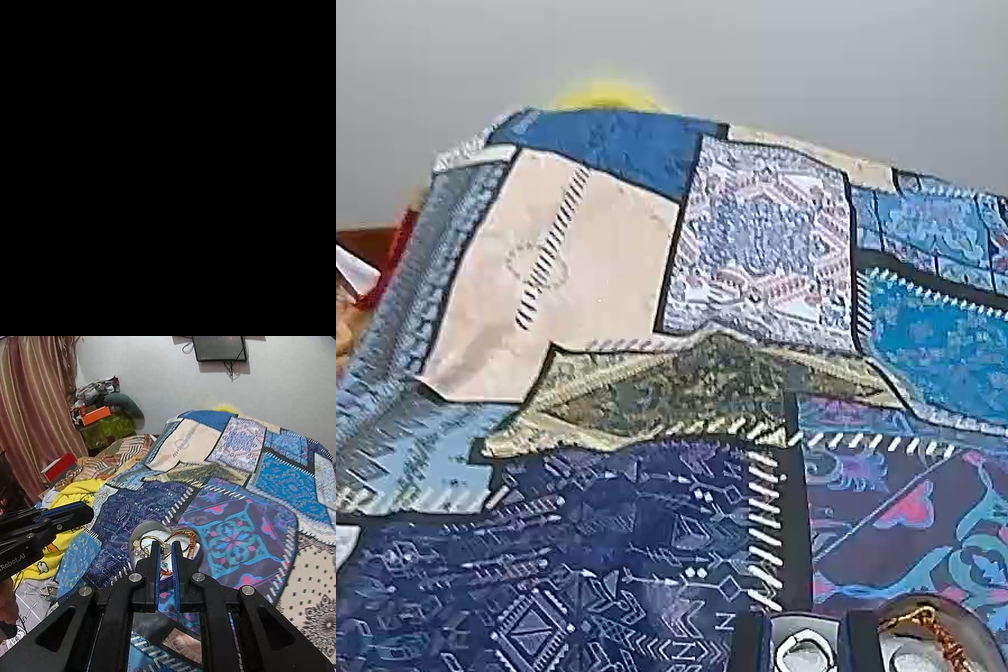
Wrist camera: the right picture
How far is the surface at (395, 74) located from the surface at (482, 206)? 98.0 centimeters
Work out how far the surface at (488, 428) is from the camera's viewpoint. 37.4 centimeters
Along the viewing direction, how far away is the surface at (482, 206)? 58.0 centimeters
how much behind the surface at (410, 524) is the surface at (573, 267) 26.8 centimeters
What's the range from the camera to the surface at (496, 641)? 23.1 centimeters
